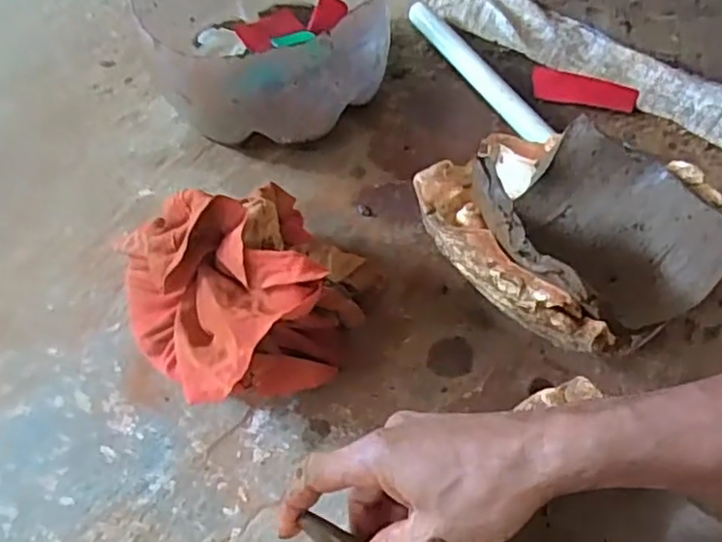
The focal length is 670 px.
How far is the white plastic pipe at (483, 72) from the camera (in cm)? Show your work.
Edge pixels: (410, 7), (546, 143)
Physical size ≈ 20.5 cm
Size in the image = √((546 − 410)² + (143 − 7)²) = 192 px
Distance = focal length × physical size ÷ size in the image = 670 × 20.5 ÷ 192 = 71.5 cm
